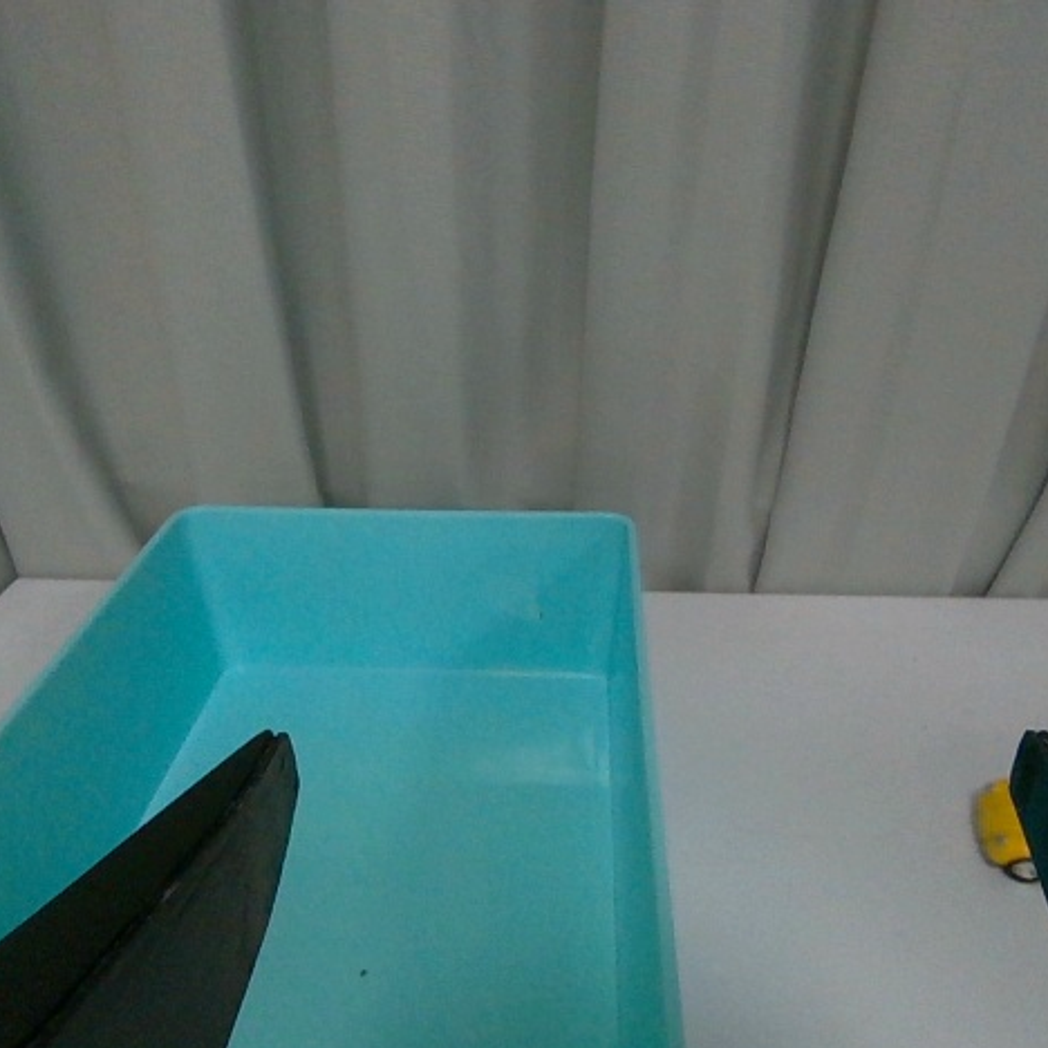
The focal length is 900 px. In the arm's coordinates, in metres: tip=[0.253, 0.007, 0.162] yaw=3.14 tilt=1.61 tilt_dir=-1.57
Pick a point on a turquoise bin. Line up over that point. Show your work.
Turquoise bin: pixel (404, 650)
Spot straight below the gripper: below the picture
Error right in the picture ≈ -0.090 m
Error up in the picture ≈ 0.337 m
Picture right, in the arm's axes = (cos(yaw), sin(yaw)) = (cos(3.14), sin(3.14)) = (-1.000, 0.002)
Picture up, in the arm's axes = (-sin(yaw), cos(yaw)) = (-0.002, -1.000)
Move = error right × picture right + error up × picture up = -0.090 × (-1.000, 0.002) + 0.337 × (-0.002, -1.000) = (0.089, -0.337) m
Goal = tip + move = (0.253, 0.007) + (0.089, -0.337) = (0.342, -0.330) m
Distance to move = √(0.089² + (-0.337)²) = 0.349 m
Already lined up (within 0.02 m)? 0.349 ≥ 0.02, so no
